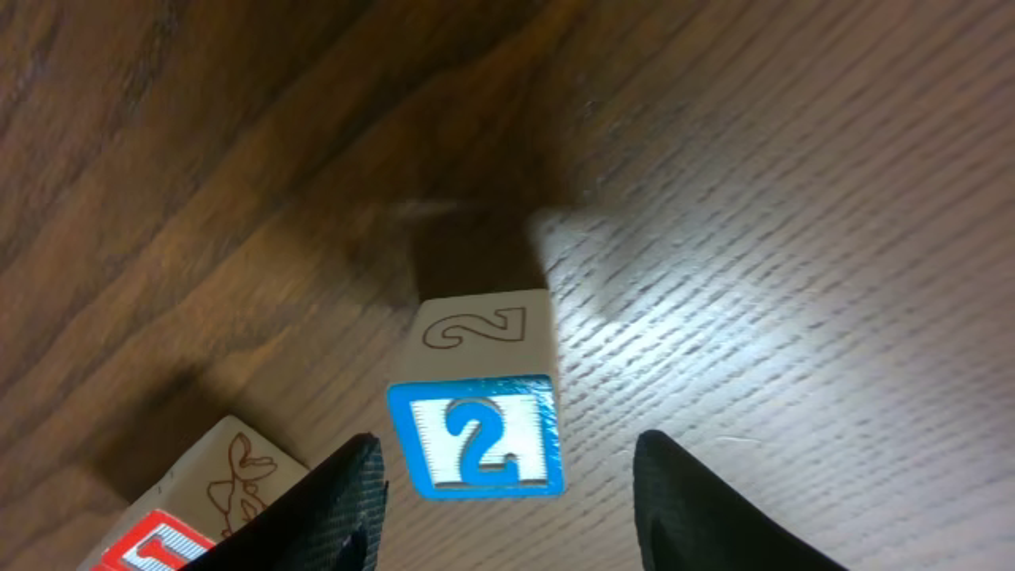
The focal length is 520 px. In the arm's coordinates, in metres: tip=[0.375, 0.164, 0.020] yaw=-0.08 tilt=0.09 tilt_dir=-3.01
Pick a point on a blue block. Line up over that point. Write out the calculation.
Blue block: pixel (473, 422)
Spot straight below the gripper: (501, 472)
Offset right in the picture ≈ -0.005 m
Offset up in the picture ≈ 0.011 m
Picture right, in the arm's axes = (cos(yaw), sin(yaw)) = (cos(-0.08), sin(-0.08)) = (0.997, -0.080)
Picture up, in the arm's axes = (-sin(yaw), cos(yaw)) = (0.080, 0.997)
Move = offset right * picture right + offset up * picture up = -0.005 * (0.997, -0.080) + 0.011 * (0.080, 0.997) = (-0.004, 0.011) m
Target = tip + move = (0.375, 0.164) + (-0.004, 0.011) = (0.371, 0.175) m
Length of the move = sqrt((-0.004)^2 + 0.011^2) = 0.012 m
Lined up already (within 0.02 m)? 0.012 < 0.02, so yes
